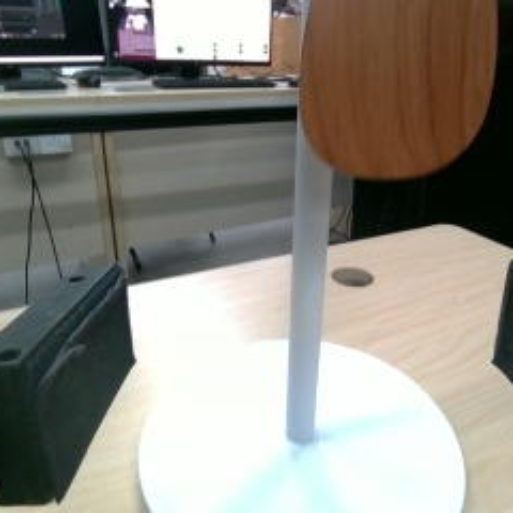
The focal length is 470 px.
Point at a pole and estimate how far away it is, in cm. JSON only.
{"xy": [306, 287], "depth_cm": 25.1}
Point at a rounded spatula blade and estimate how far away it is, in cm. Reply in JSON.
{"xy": [400, 86], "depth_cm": 17.6}
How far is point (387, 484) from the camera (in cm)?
27.6
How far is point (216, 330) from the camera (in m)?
0.436
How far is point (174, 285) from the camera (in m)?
0.507
